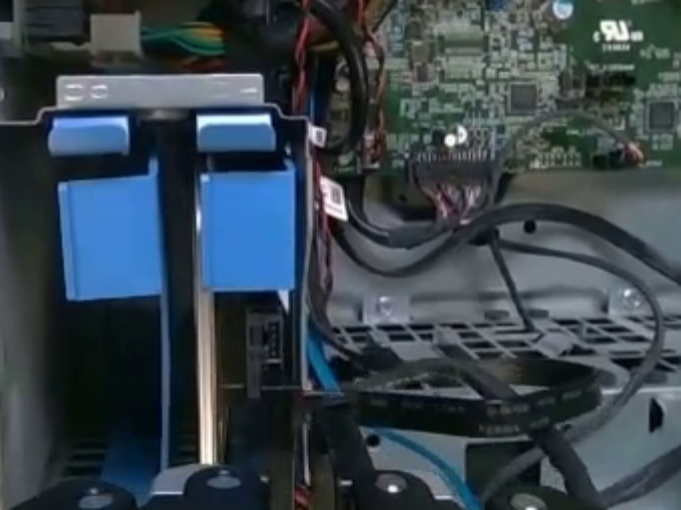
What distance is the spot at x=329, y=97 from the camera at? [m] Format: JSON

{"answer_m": 0.269}

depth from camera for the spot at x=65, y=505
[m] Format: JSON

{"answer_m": 0.098}

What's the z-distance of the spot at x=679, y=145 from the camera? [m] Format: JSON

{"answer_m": 0.343}

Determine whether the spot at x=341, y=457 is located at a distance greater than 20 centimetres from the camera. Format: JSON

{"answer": false}

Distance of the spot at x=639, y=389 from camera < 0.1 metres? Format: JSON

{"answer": false}

